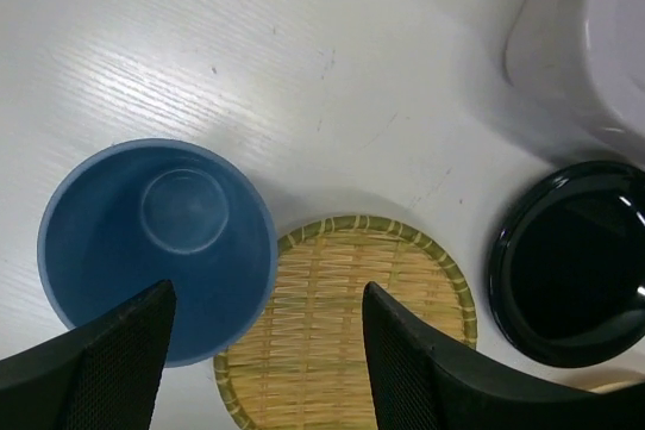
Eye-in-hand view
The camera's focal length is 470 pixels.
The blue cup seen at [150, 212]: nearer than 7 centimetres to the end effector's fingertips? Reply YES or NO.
NO
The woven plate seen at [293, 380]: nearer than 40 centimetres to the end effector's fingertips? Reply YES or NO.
YES
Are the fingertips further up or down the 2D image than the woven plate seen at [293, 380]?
up
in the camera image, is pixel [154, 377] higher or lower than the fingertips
lower
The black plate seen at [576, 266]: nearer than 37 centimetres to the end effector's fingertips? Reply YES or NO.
YES
